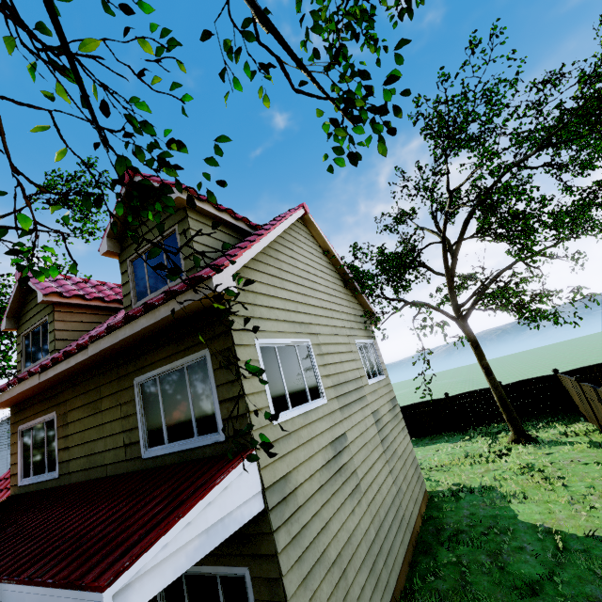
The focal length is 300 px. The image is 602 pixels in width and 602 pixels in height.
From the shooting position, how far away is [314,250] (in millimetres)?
9203

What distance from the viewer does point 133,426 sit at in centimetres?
550

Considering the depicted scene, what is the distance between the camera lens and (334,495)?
212 inches

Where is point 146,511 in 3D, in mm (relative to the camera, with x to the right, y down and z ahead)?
(-1746, 2372, 3396)

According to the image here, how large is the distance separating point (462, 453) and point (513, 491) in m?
4.29

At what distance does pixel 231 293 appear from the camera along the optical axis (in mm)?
3764

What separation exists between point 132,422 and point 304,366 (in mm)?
3370

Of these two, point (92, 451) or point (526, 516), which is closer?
point (92, 451)

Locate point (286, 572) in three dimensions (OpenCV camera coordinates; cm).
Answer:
(-19, 346, 383)

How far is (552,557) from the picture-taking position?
603 cm

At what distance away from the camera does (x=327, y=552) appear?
4664 millimetres

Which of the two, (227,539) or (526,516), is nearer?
(227,539)

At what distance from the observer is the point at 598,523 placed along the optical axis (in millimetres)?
6613

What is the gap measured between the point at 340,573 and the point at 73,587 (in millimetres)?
3846

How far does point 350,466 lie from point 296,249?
5228 mm

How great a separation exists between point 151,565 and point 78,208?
19509mm

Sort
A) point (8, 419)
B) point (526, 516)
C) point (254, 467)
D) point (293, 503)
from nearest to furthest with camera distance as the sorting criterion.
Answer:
point (254, 467)
point (293, 503)
point (526, 516)
point (8, 419)

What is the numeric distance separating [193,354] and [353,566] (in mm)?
4478

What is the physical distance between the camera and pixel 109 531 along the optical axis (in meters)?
3.24

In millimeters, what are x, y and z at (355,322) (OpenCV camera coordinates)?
(1811, 709, 10078)

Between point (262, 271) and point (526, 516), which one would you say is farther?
point (526, 516)

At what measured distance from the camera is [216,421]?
4629mm

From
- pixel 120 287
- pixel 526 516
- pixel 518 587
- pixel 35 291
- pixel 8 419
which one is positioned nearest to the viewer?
pixel 518 587
